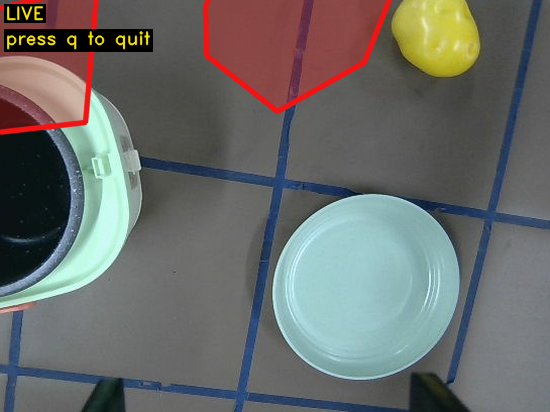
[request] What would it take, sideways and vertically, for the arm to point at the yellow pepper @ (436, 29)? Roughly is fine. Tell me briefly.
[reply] 183 mm to the right and 208 mm up to line up with the yellow pepper @ (436, 29).
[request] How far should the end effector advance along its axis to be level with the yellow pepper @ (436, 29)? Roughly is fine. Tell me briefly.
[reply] I'd say 298 mm.
